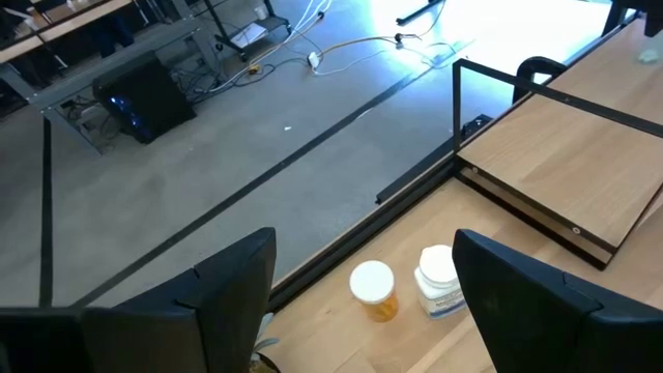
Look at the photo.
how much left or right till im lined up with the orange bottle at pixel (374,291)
Right 2.8cm.
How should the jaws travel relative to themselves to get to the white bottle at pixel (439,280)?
Right 8.5cm, down 12.5cm, forward 16.1cm.
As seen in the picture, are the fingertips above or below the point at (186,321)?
Above.
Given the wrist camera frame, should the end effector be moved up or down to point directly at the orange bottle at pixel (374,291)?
Down.
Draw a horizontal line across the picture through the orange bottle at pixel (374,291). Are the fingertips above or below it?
Above.
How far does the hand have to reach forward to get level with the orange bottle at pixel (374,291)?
Approx. 17.9cm.
